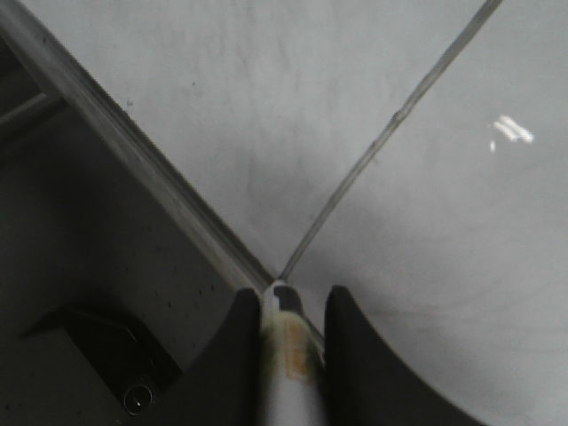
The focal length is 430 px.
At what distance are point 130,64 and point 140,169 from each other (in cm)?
4.8

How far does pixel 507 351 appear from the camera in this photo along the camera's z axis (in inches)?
5.67

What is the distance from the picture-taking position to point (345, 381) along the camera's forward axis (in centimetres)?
7.2

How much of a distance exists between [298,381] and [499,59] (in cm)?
10.5

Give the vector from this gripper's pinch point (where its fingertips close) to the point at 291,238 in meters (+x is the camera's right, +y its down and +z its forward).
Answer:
(0.001, -0.018, 0.059)

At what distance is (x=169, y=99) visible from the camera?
0.627 feet

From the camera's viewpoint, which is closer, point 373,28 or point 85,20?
point 373,28

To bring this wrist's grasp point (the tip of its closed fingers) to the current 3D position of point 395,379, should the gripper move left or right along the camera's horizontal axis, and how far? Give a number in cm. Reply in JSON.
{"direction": "right", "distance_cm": 1.7}

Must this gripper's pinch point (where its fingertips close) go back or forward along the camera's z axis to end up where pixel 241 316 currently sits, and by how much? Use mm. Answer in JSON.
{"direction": "back", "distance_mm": 20}

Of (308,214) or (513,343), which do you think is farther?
(308,214)

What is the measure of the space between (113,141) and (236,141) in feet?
0.235

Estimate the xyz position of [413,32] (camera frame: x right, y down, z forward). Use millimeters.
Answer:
(39, -53, 136)

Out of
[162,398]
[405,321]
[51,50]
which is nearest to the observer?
[162,398]

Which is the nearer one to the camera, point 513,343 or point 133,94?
point 513,343

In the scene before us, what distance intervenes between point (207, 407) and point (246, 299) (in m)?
0.042

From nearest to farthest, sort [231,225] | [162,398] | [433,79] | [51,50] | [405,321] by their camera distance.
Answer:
1. [162,398]
2. [433,79]
3. [405,321]
4. [231,225]
5. [51,50]

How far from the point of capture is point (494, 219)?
13.7cm

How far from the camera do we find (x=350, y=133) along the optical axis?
6.05 inches

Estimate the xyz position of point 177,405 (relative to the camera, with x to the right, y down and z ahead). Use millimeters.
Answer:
(-17, 31, 67)

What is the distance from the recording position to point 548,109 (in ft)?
0.404

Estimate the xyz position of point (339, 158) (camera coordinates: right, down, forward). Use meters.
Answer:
(0.019, -0.016, 0.158)

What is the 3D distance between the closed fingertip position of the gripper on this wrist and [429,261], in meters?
0.060

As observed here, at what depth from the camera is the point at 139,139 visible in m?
0.206

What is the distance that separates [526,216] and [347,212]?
58 millimetres

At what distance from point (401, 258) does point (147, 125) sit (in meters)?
0.128

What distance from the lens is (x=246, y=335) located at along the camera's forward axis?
89 millimetres

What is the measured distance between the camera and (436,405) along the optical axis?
0.063 meters
